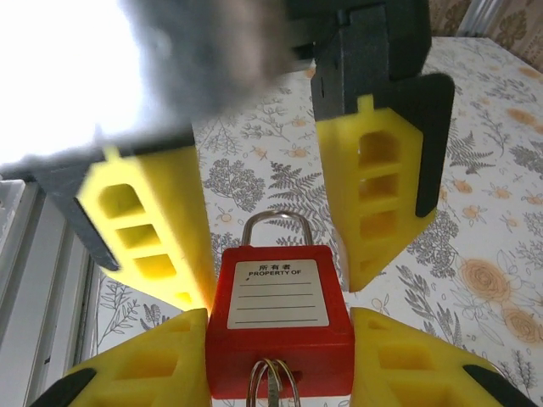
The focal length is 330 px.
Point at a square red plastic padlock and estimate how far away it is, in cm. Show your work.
Location: (280, 309)
Endpoints: (213, 306), (343, 302)
Size in pixels = √((343 − 213)² + (306 − 302)²) = 130 px
Physical size ≈ 3.6 cm
Distance = focal length × physical size / size in pixels = 330 × 3.6 / 130 = 9.1 cm
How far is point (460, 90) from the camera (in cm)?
51.3
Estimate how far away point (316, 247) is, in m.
0.116
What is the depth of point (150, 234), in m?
0.095
